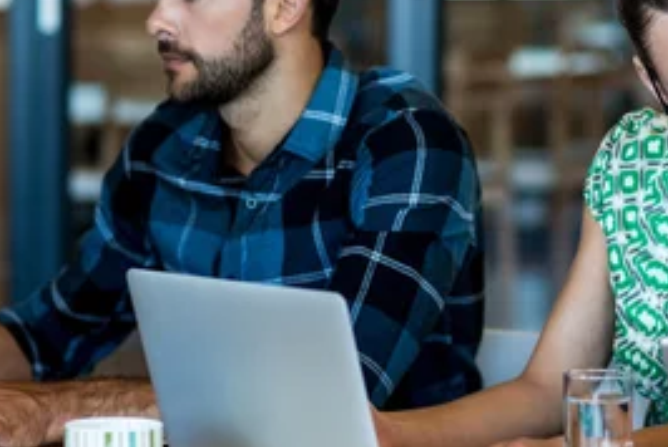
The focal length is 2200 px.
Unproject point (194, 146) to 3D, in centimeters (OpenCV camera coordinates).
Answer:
(-17, -9, 269)

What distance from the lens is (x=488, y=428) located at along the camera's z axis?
209cm

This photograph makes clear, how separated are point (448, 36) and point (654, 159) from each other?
2794 mm

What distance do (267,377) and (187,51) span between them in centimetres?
102

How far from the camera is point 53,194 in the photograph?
17.5 ft

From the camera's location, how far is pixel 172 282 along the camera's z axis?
5.85 feet

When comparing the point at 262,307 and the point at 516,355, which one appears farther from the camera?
the point at 516,355

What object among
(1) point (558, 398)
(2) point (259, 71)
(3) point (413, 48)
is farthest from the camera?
(3) point (413, 48)

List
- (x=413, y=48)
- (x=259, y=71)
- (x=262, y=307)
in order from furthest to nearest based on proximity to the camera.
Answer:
(x=413, y=48) > (x=259, y=71) > (x=262, y=307)

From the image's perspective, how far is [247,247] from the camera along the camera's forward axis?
257 centimetres

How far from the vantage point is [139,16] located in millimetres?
5369

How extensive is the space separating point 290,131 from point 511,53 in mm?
2563

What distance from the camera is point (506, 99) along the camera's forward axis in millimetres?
5139

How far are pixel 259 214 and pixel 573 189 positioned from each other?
8.90 ft

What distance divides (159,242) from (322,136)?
0.89 ft

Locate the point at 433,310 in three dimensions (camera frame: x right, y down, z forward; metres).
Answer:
(0.11, 0.09, 2.39)

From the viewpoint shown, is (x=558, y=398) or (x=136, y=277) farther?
(x=558, y=398)

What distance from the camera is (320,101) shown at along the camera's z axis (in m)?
2.58

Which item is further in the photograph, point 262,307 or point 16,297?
point 16,297

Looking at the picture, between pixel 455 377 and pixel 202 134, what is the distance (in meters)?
0.46

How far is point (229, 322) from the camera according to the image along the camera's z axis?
1731mm

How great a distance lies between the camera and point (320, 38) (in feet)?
8.92

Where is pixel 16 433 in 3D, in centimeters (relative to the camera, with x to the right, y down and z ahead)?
(-30, 20, 209)
